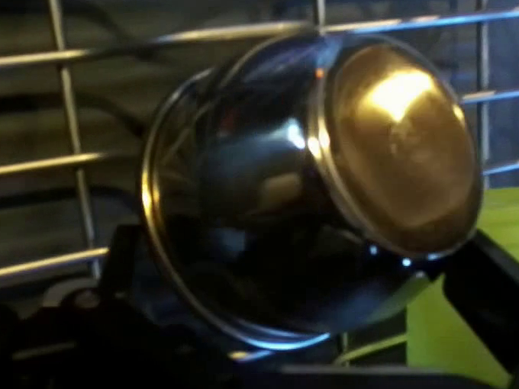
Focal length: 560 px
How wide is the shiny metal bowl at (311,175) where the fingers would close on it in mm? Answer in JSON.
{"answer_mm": 81}
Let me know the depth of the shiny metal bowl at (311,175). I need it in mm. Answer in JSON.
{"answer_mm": 117}
